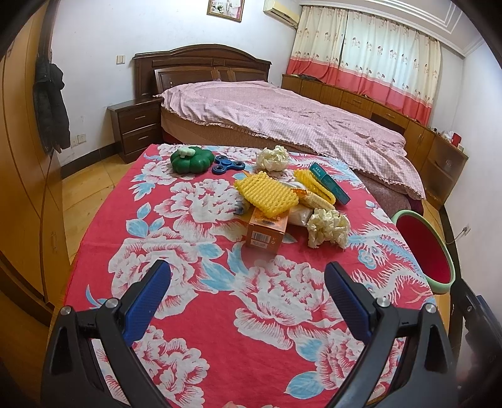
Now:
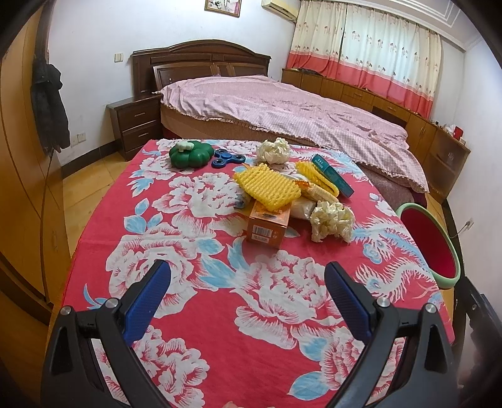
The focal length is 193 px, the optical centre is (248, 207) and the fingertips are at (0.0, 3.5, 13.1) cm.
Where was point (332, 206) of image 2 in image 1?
[328, 213]
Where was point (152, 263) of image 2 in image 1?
[152, 264]
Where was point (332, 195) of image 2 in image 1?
[328, 202]
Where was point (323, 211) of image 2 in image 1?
[319, 218]
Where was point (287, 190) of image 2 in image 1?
[285, 198]
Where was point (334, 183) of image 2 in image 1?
[331, 191]
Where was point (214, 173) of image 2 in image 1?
[214, 179]
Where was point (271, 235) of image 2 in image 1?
[269, 241]
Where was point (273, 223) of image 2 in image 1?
[272, 229]
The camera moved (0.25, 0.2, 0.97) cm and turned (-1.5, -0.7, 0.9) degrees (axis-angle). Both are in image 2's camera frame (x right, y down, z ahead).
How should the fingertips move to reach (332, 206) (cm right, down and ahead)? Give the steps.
Same point in image 1: (328, 213)
Lens distortion: small
Without the rotation = (328, 213) rotated by (1.5, 0.7, -0.9) degrees = (331, 207)
Parallax in x = 331 - 332 = -1 px, too small to triangulate
Depth ~ 23.3 cm
Right of the camera ~ 10.9 cm
Down from the camera ~ -0.2 cm
Offset = (right, down, depth) - fingertips = (10.9, -0.2, 23.3) - (0.0, 3.5, 13.1) = (10.9, -3.7, 10.2) cm
If I closed now, would that point be between the fingertips? no
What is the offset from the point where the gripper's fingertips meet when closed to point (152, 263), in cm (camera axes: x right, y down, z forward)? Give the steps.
Same point in image 1: (152, 264)
Lens distortion: too large to triangulate
Depth ~ 20.2 cm
Right of the camera ~ -11.4 cm
Down from the camera ~ 6.6 cm
Offset = (right, down, depth) - fingertips = (-11.4, 6.6, 20.2) - (0.0, 3.5, 13.1) = (-11.4, 3.1, 7.1) cm
If I closed now, would that point be between the fingertips? no
